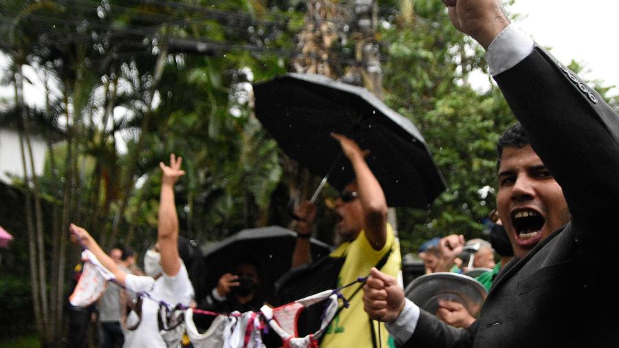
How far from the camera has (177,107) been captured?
1342 centimetres

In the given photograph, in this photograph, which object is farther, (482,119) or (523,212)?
(482,119)

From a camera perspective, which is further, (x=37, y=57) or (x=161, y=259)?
(x=37, y=57)

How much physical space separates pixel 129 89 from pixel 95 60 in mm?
990

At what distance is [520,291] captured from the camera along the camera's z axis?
1.60 m

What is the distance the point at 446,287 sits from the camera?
3.34 metres

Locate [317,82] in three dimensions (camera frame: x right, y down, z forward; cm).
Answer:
(5, -55, 432)

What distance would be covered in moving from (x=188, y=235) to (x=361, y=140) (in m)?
15.0

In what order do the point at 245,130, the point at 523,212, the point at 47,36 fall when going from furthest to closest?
the point at 245,130 > the point at 47,36 > the point at 523,212

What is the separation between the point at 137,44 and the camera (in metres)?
11.1

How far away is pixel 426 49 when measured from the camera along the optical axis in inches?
573

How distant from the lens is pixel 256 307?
4.91 meters

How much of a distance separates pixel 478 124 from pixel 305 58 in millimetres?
3759

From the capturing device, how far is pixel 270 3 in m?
18.5

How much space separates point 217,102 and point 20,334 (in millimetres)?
8339

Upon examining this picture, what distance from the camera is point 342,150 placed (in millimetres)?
4863

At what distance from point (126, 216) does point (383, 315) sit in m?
20.7

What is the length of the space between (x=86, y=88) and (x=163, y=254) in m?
8.42

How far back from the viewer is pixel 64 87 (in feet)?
42.5

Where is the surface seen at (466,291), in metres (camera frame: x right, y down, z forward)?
(0.72, 0.54, 3.30)

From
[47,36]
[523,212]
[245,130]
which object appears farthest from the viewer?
[245,130]

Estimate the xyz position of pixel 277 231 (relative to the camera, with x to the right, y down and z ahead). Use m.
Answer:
(-0.26, 0.46, 5.82)

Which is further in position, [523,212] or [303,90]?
[303,90]
